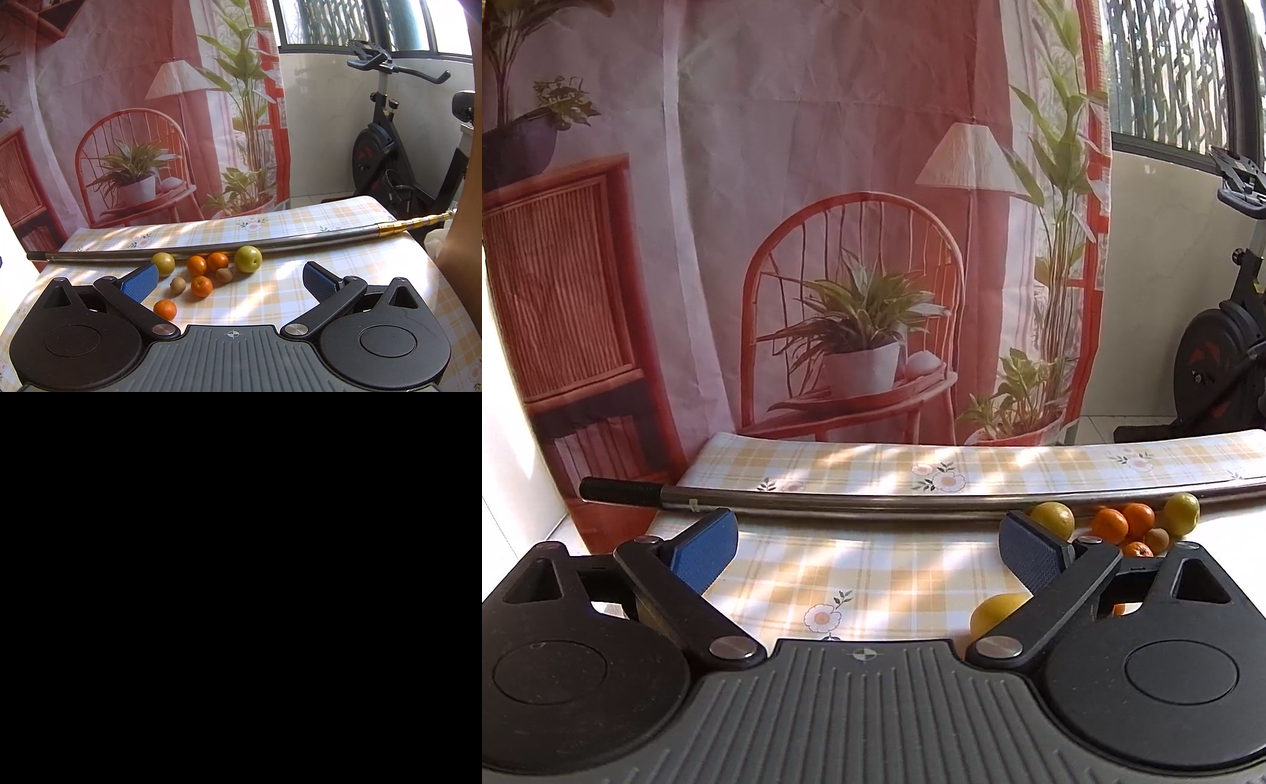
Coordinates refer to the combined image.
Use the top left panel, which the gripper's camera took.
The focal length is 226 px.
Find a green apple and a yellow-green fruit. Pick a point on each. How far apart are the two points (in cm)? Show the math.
Green apple: at (248, 259), depth ~ 37.4 cm
Yellow-green fruit: at (163, 264), depth ~ 39.6 cm
Difference in the image plane ~ 15.4 cm
Depth difference = 39.6 - 37.4 = 2.2 cm
Straight-line distance = sqrt(difference in the image plane**2 + depth difference**2) = sqrt(15.4**2 + 2.2**2) = 15.6 cm
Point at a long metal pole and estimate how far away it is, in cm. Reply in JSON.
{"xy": [301, 240], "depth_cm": 40.6}
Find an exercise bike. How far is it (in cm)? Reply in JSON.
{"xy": [391, 157], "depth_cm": 85.8}
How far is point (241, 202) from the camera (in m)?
1.02
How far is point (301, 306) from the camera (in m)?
0.31
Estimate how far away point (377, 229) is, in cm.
38.4
